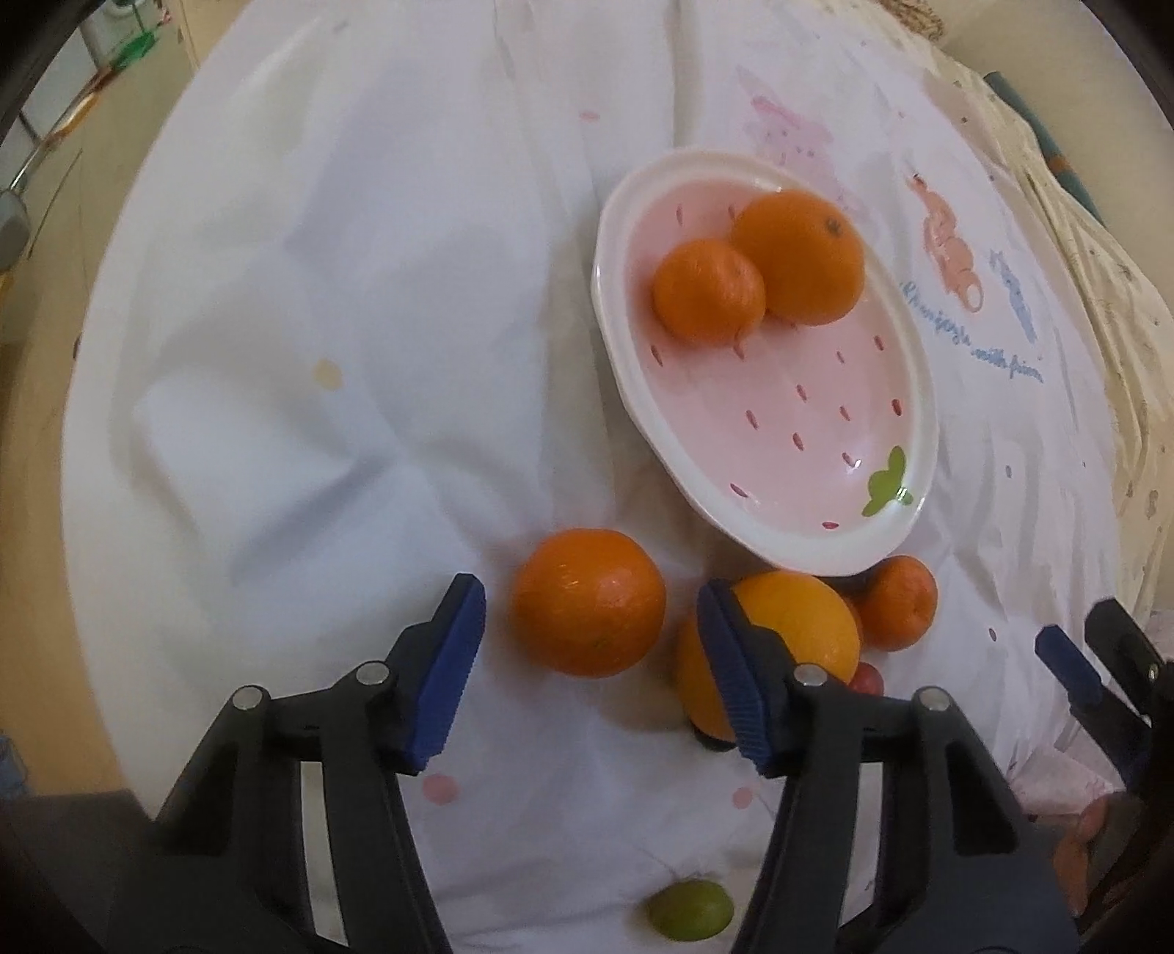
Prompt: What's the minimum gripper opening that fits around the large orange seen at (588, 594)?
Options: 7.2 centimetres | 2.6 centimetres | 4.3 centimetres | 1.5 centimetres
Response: 4.3 centimetres

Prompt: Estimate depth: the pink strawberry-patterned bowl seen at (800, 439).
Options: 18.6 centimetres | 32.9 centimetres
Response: 18.6 centimetres

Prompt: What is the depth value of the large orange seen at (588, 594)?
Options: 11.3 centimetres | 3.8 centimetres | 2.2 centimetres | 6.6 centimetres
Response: 11.3 centimetres

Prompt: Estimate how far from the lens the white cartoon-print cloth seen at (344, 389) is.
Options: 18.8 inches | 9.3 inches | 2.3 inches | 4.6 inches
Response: 4.6 inches

